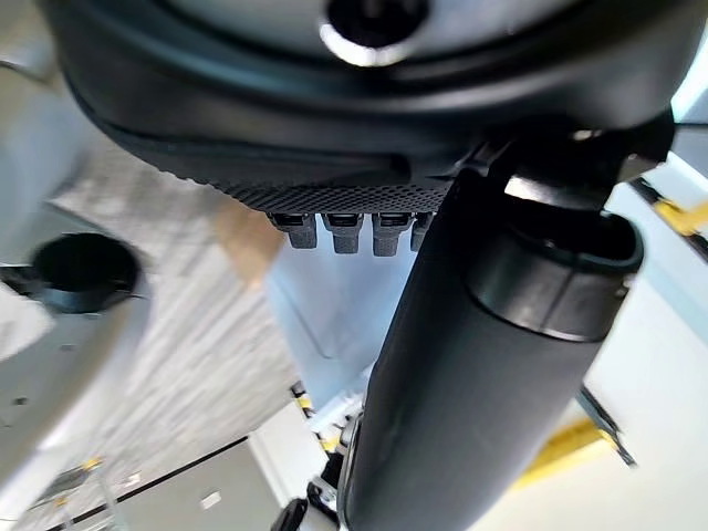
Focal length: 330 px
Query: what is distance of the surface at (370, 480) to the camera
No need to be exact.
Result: around 0.10 metres
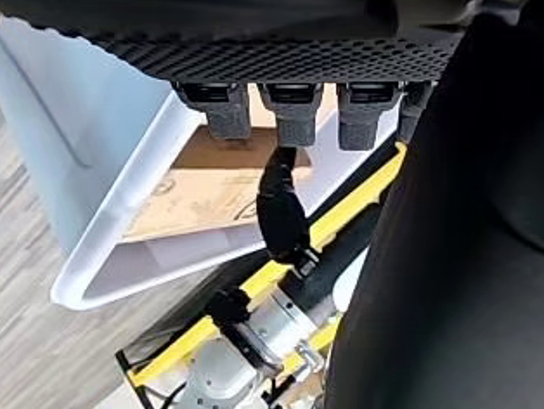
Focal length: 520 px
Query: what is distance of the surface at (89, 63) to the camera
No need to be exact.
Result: around 0.51 metres
